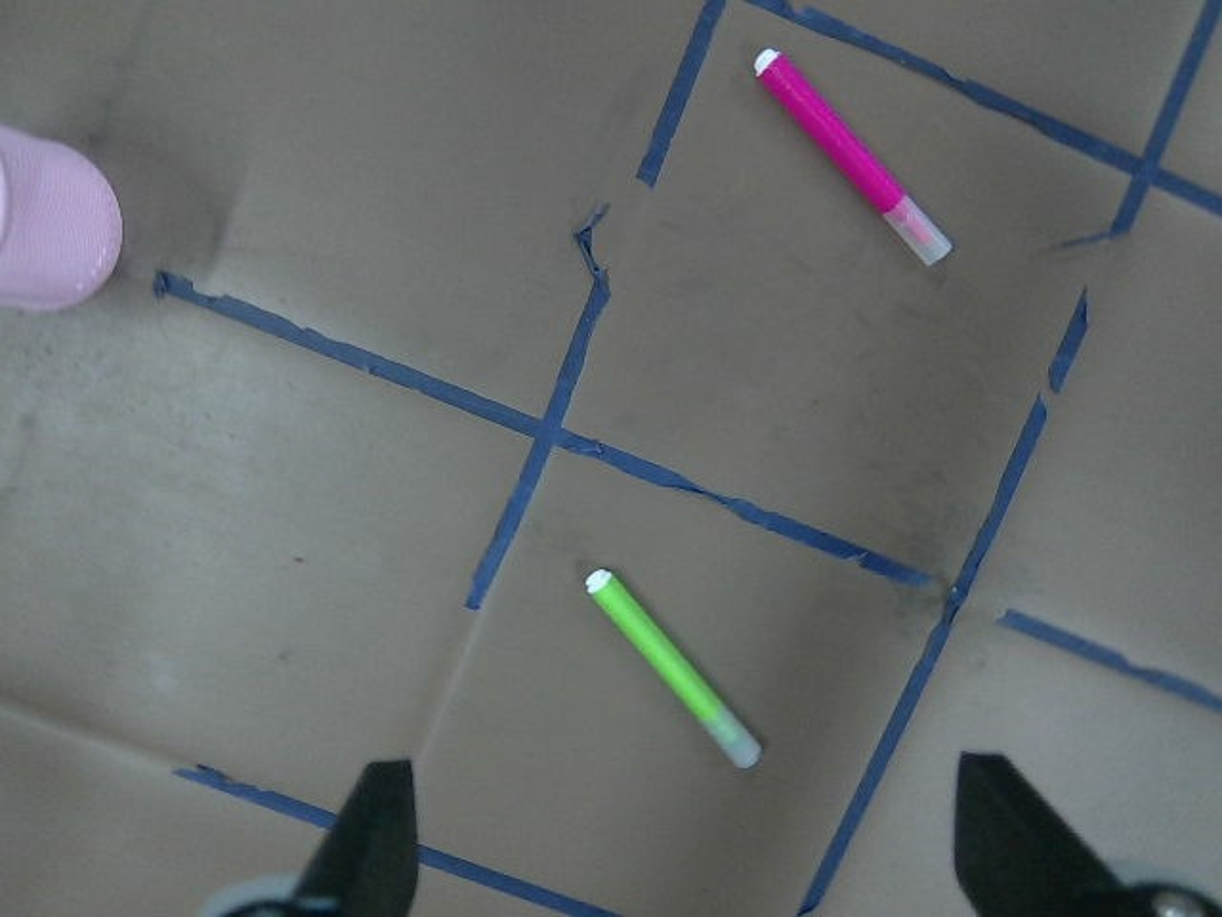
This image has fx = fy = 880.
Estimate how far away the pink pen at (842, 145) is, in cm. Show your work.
Physical size ≈ 13.5 cm
Endpoints: (760, 54), (942, 257)
Size in pixels = √((942 − 760)² + (257 − 54)²) = 273 px
Distance from the camera = focal length × physical size ÷ size in pixels = 880 × 13.5 ÷ 273 = 43.5 cm
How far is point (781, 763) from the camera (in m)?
0.48
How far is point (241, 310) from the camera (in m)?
0.44
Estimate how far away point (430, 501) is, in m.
0.46
